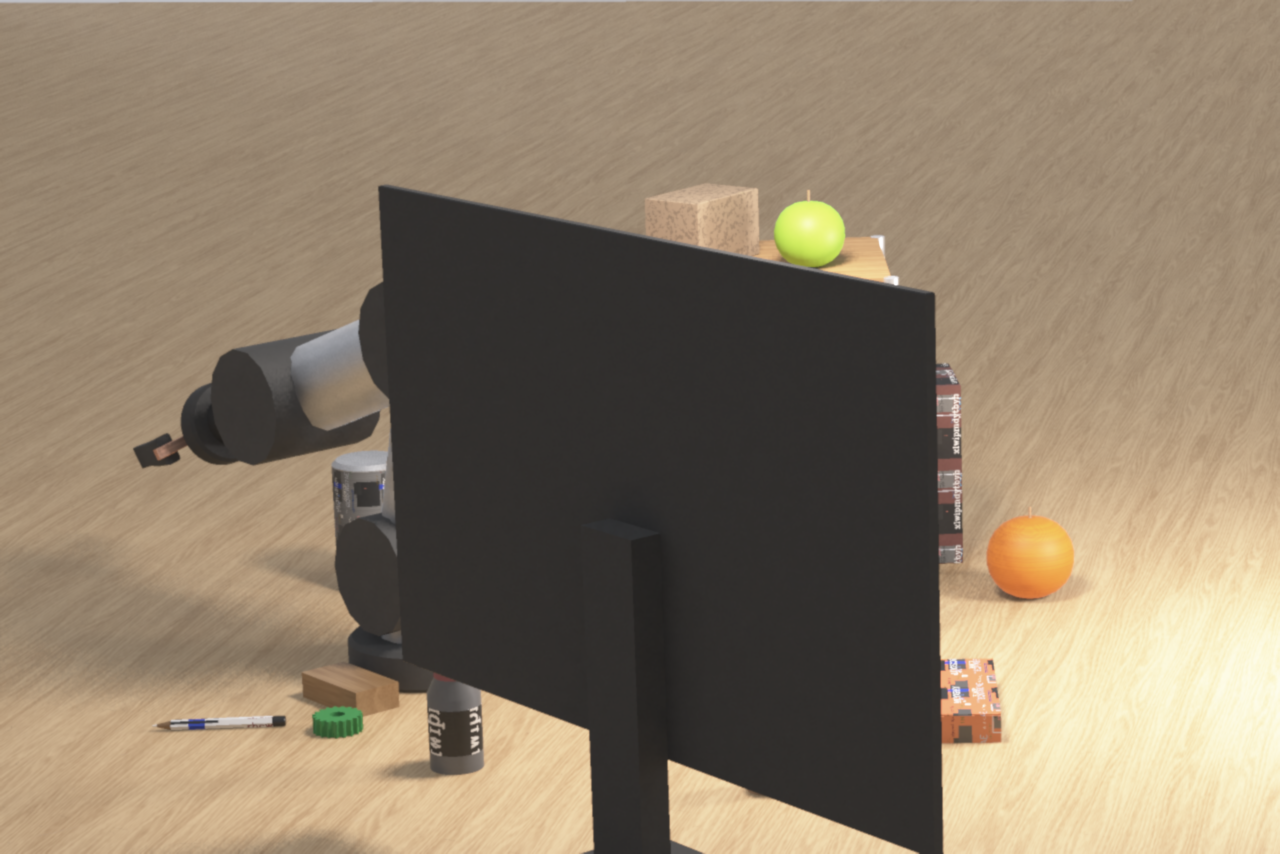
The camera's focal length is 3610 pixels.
[INFO] depth to the point at 386,570: 3.00 meters
[INFO] the gear at 337,722 depth estimate: 2.91 meters
[INFO] Distance (the point at 379,366, the box at 707,217): 0.32 meters
[INFO] camera-to-box at 707,217 distance: 3.07 meters
[INFO] the bottle at 454,727 or the point at 914,534 nearer camera: the point at 914,534
[INFO] the pencil at 223,723 camera range: 2.94 meters
